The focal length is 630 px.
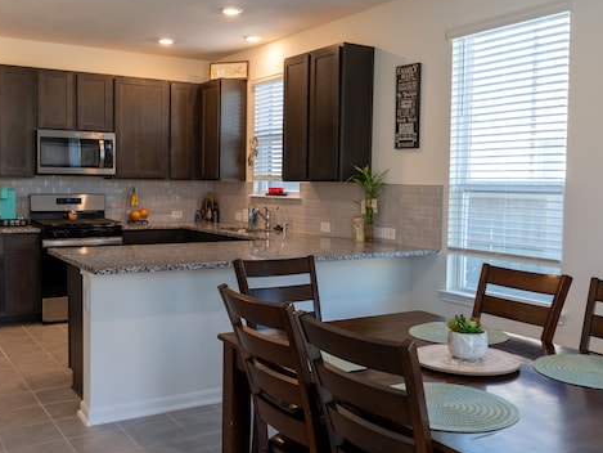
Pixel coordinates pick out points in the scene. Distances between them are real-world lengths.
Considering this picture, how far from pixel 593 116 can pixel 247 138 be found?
364cm

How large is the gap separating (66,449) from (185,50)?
14.4ft

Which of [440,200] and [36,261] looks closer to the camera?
[440,200]

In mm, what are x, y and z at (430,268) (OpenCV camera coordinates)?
(870, 283, 4319)

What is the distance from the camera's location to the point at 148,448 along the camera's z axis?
3.05 metres

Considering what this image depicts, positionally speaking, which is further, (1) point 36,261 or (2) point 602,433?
(1) point 36,261

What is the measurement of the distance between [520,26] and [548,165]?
2.76 ft

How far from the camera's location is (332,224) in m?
5.17

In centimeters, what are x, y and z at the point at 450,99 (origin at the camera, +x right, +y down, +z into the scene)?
(97, -82, 412)

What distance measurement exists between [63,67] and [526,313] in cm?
510

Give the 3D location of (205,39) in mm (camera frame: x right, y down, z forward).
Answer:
(-897, -1739, 5763)

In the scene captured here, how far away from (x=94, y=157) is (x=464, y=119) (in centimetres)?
361

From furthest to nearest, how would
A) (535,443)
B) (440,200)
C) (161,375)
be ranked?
(440,200)
(161,375)
(535,443)

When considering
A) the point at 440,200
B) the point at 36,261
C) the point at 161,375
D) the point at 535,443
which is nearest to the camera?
the point at 535,443

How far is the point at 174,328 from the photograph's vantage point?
3.55 meters

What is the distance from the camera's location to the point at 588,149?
335 centimetres

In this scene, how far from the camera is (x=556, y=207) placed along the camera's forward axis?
11.6 feet

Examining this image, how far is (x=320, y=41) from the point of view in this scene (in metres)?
5.24

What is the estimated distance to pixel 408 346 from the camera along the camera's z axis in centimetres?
134

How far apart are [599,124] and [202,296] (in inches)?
91.5

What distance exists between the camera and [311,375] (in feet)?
5.76

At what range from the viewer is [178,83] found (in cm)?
642
